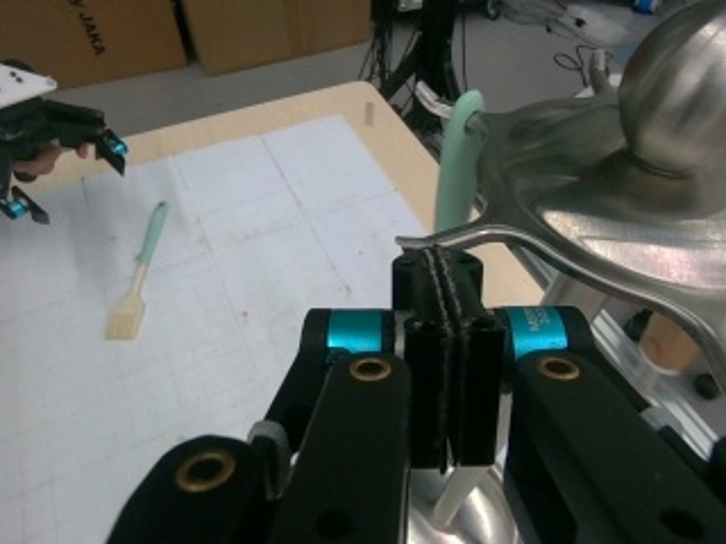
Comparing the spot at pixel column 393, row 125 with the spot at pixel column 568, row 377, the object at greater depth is the spot at pixel column 393, row 125.
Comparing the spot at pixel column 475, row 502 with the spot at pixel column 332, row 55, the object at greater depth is the spot at pixel column 332, row 55.
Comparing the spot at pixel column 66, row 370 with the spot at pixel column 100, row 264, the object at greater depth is the spot at pixel column 100, row 264.
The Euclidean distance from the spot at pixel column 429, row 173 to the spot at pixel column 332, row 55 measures 1603 millimeters.
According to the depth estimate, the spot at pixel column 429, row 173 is 711 millimeters from the camera.
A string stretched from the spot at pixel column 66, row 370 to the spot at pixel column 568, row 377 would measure 562 millimeters.
